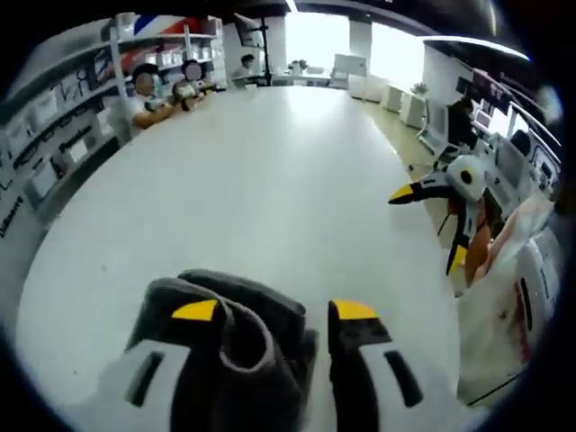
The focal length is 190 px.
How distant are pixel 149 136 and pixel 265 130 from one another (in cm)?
62.5

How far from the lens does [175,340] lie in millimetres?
59

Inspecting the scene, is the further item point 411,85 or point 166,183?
point 411,85

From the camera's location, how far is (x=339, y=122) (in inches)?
25.55

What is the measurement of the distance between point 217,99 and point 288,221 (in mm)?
1277

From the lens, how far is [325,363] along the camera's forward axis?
0.525 ft

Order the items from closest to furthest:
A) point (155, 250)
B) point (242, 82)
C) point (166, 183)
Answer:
1. point (155, 250)
2. point (166, 183)
3. point (242, 82)

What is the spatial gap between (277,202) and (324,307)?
0.643 ft

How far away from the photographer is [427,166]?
202.4 cm

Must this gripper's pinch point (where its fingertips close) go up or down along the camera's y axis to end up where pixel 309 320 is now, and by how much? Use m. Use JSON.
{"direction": "down", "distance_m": 0.074}

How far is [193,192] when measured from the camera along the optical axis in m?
0.369

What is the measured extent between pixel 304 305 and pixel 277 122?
62.2 centimetres

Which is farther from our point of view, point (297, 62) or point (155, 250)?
point (297, 62)

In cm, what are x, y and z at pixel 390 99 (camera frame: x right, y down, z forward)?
(294.8, -317.6, 382.0)

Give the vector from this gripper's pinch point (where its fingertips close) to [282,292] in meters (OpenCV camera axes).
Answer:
(0.002, 0.046, 0.102)

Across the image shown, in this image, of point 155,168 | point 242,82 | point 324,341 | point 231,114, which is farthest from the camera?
point 242,82

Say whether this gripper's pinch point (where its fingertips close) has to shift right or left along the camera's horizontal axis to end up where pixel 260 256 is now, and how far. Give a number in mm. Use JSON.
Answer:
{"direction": "left", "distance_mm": 28}

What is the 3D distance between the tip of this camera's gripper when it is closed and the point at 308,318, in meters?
0.110

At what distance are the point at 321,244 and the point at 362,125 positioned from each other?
60.3 cm

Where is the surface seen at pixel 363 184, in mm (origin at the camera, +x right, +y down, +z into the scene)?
(173, -68, 374)

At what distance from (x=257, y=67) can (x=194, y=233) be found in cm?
202.0

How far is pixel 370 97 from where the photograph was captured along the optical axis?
4.398 m

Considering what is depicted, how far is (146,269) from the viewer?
0.789 ft

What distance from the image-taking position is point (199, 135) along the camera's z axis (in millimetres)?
603

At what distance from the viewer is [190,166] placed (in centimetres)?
44.4

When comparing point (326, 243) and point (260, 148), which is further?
point (260, 148)

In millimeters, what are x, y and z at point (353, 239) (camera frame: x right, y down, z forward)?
(110, 37, 278)
